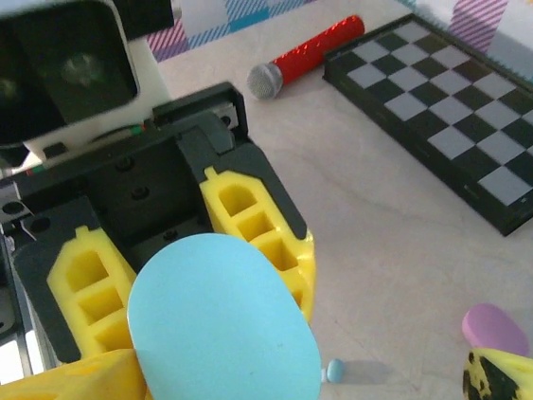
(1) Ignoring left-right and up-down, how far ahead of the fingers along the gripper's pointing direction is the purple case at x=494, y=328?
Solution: 19.8 centimetres.
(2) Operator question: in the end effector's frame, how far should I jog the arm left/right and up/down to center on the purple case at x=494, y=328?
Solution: Right by 17.8 centimetres and down by 16.0 centimetres.
